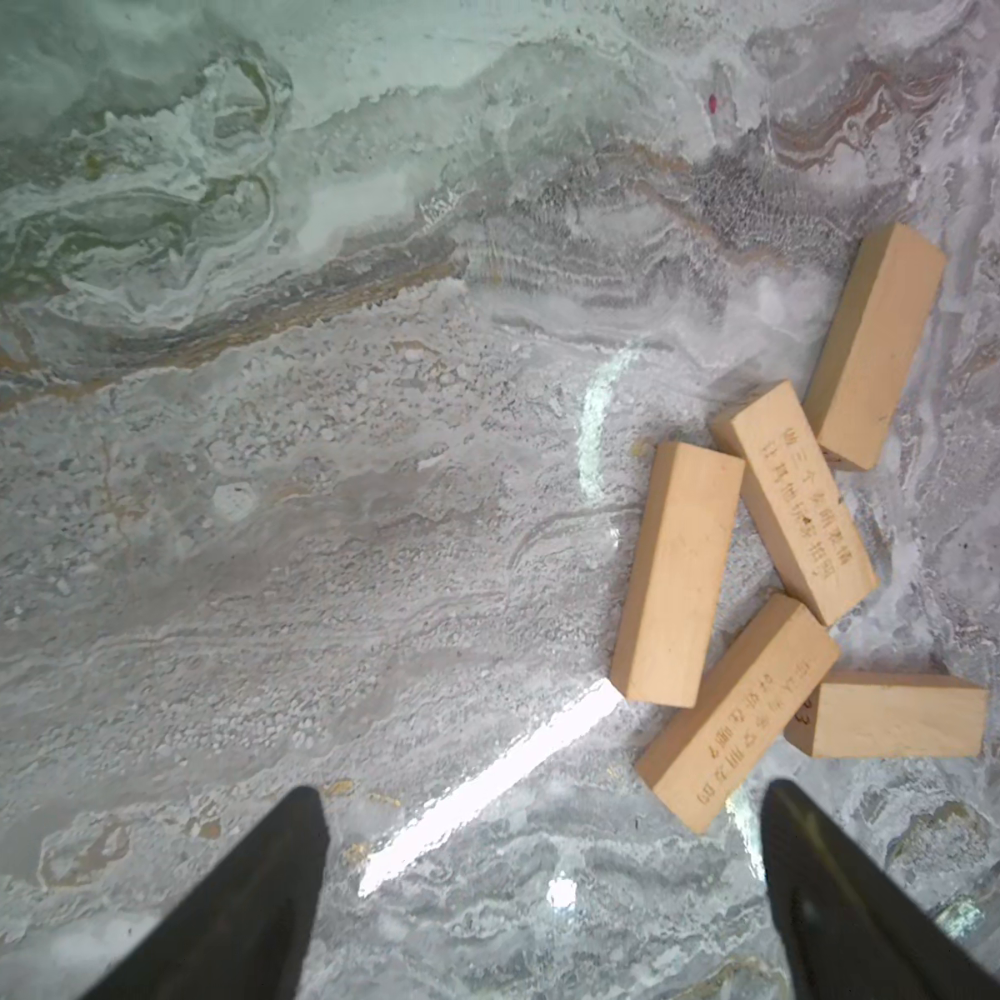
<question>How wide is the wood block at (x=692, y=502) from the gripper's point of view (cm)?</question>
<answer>2.8 centimetres</answer>
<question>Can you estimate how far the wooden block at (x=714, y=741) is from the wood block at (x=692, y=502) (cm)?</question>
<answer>7.2 centimetres</answer>
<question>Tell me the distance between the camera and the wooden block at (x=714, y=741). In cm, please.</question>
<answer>17.8 centimetres</answer>
